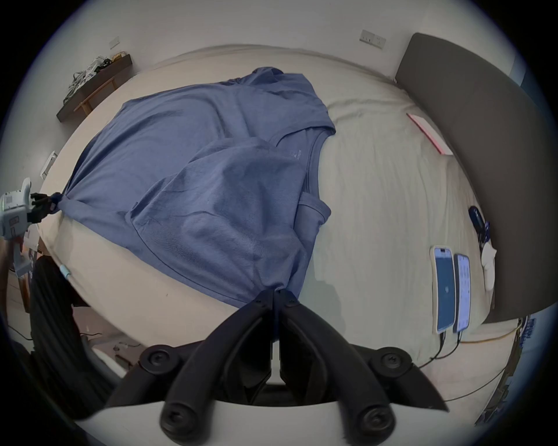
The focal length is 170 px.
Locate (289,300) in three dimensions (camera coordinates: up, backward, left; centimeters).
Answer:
(-4.6, -9.1, -0.6)

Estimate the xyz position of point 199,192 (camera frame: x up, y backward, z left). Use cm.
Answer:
(3.3, -16.0, 8.5)

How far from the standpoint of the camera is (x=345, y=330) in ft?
0.511

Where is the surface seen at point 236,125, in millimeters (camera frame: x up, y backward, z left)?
(170, -247, 74)

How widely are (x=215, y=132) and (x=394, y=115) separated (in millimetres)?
538

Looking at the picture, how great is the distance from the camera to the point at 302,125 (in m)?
0.258

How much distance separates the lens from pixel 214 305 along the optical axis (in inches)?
6.20

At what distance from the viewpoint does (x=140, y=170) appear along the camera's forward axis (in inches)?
8.09

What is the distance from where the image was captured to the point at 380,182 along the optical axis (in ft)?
0.788

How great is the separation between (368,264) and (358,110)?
39.3 centimetres

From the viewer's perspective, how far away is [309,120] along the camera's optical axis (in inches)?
10.48

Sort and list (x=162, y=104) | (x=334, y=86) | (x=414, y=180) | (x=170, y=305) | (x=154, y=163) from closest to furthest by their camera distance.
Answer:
1. (x=170, y=305)
2. (x=154, y=163)
3. (x=414, y=180)
4. (x=162, y=104)
5. (x=334, y=86)

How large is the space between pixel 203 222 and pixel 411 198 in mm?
327

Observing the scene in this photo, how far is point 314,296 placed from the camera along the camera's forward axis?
170 millimetres

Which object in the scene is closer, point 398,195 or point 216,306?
point 216,306

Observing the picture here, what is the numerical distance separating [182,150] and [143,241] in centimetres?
15.9

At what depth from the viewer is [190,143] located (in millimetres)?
230

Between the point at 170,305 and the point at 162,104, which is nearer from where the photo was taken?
the point at 170,305

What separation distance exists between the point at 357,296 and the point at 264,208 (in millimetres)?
150

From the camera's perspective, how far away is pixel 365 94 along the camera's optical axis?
1.320 ft

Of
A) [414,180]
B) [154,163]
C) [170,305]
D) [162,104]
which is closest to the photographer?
[170,305]

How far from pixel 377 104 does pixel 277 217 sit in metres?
0.545

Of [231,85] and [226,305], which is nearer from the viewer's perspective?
[226,305]
